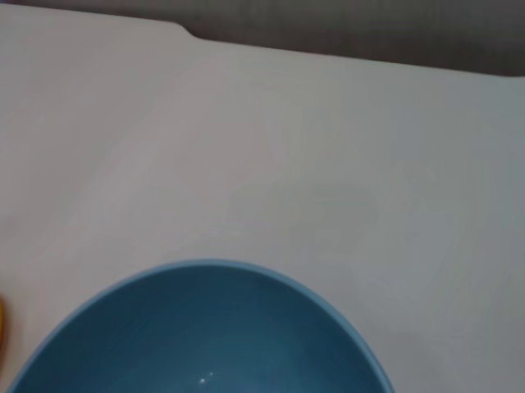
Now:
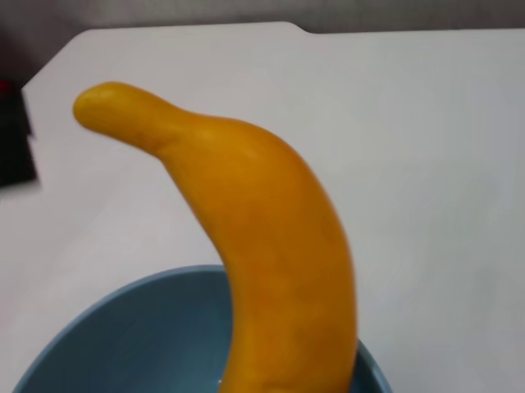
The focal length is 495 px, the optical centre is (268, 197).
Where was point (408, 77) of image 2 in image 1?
[277, 93]
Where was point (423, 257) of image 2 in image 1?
[265, 255]
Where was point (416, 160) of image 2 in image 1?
[273, 168]
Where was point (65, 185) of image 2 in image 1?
out of view
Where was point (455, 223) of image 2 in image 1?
[297, 227]
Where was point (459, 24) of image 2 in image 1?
[330, 53]
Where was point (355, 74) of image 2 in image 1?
[232, 84]
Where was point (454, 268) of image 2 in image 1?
[290, 267]
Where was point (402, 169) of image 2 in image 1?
[259, 175]
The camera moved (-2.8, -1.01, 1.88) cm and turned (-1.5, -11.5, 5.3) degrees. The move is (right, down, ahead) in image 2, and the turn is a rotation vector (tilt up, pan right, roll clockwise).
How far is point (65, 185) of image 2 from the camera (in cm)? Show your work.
Same point in image 1: out of view, so can't triangulate
Estimated depth ≈ 47.2 cm
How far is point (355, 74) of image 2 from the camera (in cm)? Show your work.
Same point in image 1: (232, 84)
Lens distortion: small
With the camera's turn undone = (232, 84) rotated by (1.5, 11.5, -5.3) degrees = (321, 69)
Shift in x = 321 − 355 = -34 px
Pixels from centre = 321 − 268 = 53 px
Depth = (focal length × move right − pixels from centre × move ahead) / shift = (495 × (-2.8) − 53 × 1.88) / (-34) = (-1386 − 99.64) / (-34) = -1485.64 / (-34) = 43.7 cm
